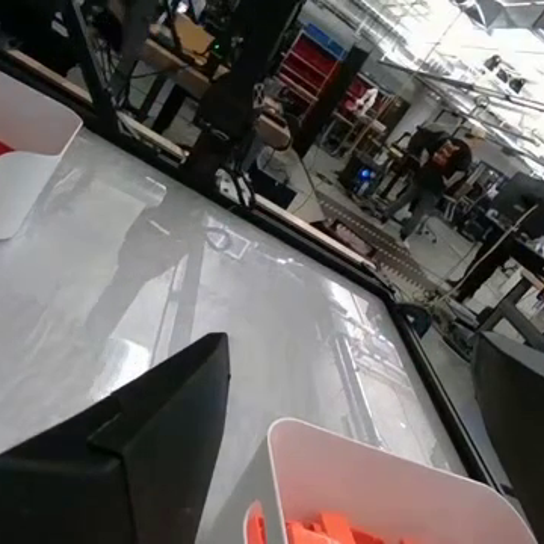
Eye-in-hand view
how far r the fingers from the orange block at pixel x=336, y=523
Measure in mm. roughly 231 millimeters
